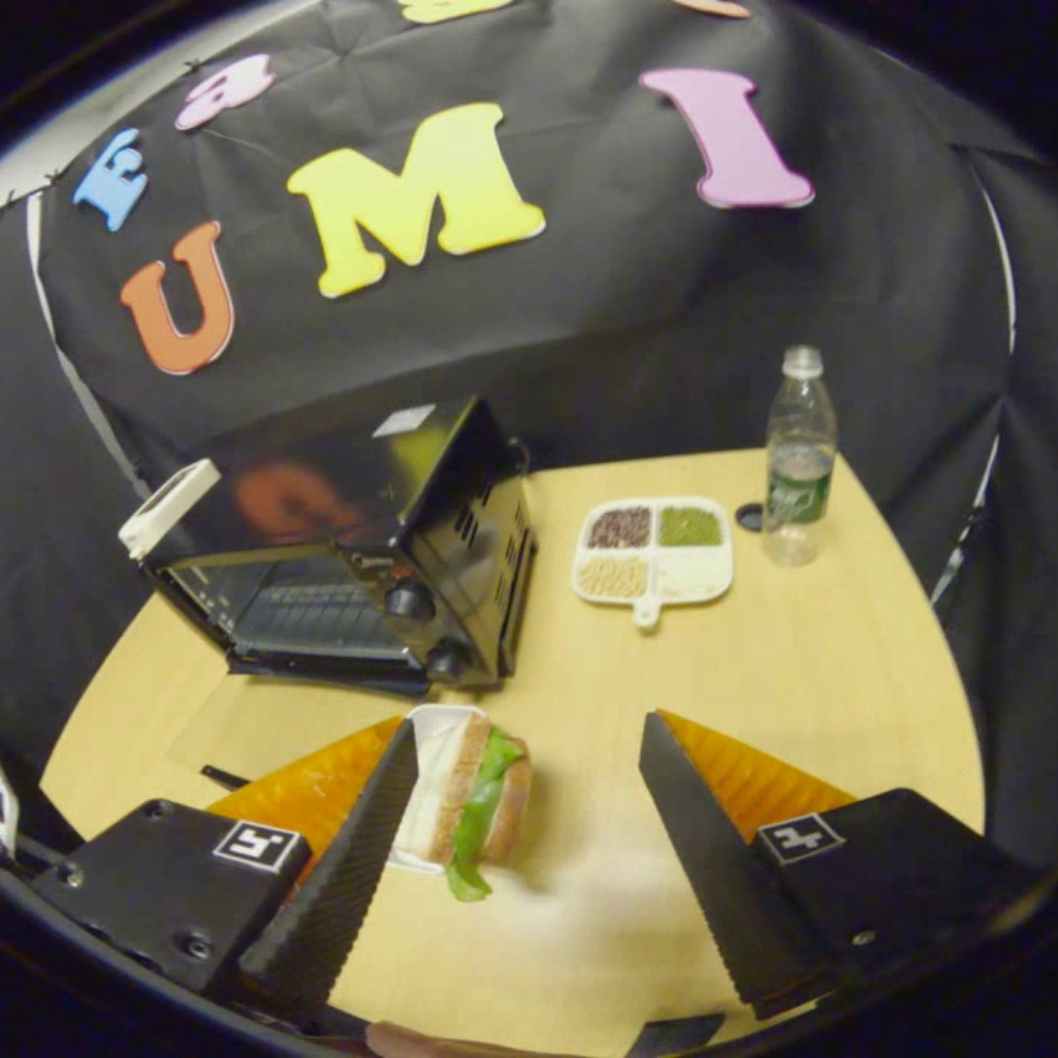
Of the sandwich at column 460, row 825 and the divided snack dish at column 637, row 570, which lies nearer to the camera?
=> sandwich
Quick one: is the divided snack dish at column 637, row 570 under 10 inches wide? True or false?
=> true
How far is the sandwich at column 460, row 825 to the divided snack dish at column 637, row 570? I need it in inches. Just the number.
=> 12.4
